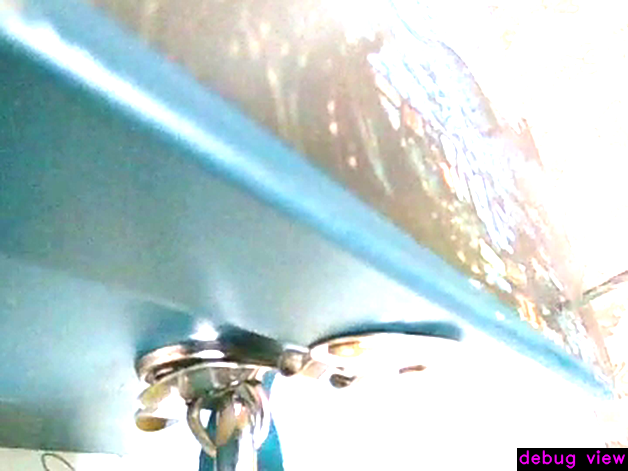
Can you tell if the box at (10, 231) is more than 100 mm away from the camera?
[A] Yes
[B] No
[B] No
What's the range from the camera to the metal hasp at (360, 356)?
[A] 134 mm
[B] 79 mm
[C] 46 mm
[B] 79 mm
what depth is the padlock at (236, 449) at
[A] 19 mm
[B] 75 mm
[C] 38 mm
[B] 75 mm
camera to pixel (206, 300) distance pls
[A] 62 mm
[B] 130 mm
[A] 62 mm
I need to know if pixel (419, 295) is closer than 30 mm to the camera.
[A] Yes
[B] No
[B] No
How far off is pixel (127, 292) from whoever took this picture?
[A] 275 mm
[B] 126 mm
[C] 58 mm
[C] 58 mm
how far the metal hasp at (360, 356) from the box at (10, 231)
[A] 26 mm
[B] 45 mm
[B] 45 mm
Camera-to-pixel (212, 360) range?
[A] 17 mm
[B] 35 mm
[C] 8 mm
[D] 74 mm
[D] 74 mm
